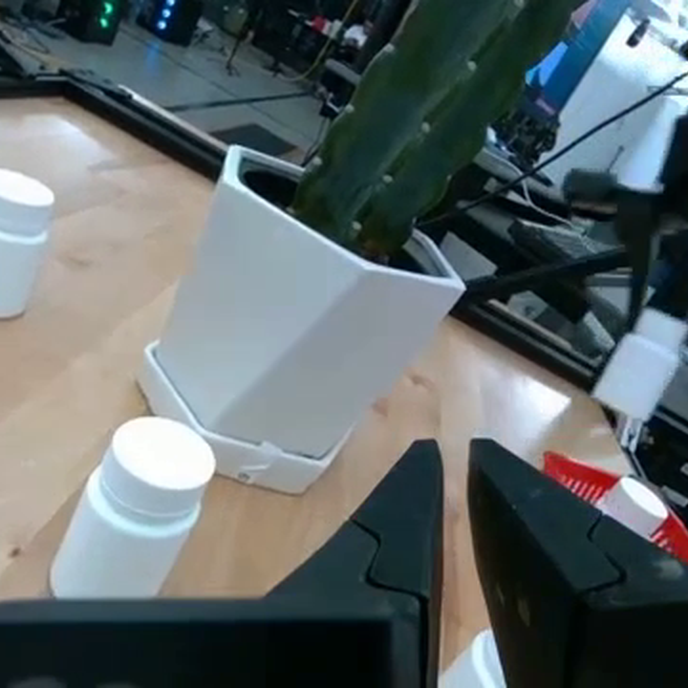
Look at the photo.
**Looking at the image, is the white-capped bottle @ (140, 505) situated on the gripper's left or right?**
Left.

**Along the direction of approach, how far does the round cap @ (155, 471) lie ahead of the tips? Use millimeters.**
About 81 mm, forward only.

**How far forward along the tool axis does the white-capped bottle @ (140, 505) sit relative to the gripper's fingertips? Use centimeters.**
7.7 cm along the approach axis.

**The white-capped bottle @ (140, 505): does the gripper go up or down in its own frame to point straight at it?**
The gripper should go down.

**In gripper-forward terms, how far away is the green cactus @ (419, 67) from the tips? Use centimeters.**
Roughly 20.1 cm ahead of the tips.

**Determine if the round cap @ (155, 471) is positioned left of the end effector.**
yes

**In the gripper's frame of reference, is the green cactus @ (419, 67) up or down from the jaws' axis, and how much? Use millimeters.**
Go 80 mm up.

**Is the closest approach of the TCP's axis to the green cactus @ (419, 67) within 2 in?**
no

